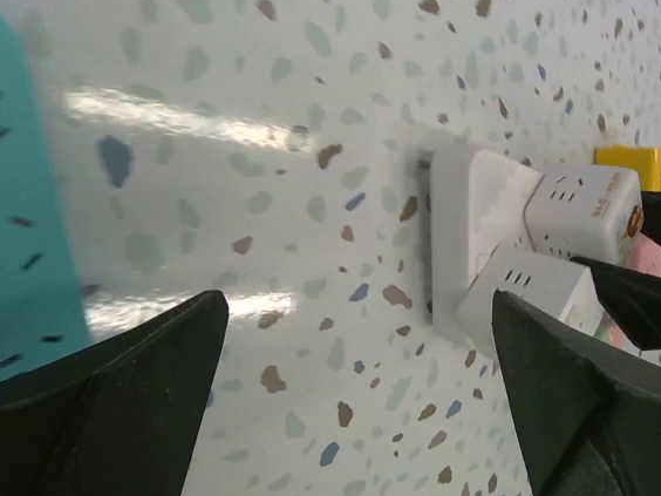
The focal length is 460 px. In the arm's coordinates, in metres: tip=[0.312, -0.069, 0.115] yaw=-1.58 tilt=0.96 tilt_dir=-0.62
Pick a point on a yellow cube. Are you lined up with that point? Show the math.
Yellow cube: at (654, 163)
Where the gripper would land if lowered vertically: (230, 253)
Gap right in the picture ≈ 0.390 m
Gap up in the picture ≈ 0.053 m
Picture right, in the arm's axes = (cos(yaw), sin(yaw)) = (cos(-1.58), sin(-1.58)) = (-0.009, -1.000)
Picture up, in the arm's axes = (-sin(yaw), cos(yaw)) = (1.000, -0.009)
Move = gap right × picture right + gap up × picture up = 0.390 × (-0.009, -1.000) + 0.053 × (1.000, -0.009) = (0.049, -0.390) m
Goal = tip + move = (0.312, -0.069) + (0.049, -0.390) = (0.361, -0.459) m
Length of the move = √(0.049² + (-0.390)²) = 0.393 m
Lined up (within 0.02 m)? 0.393 ≥ 0.02, so no
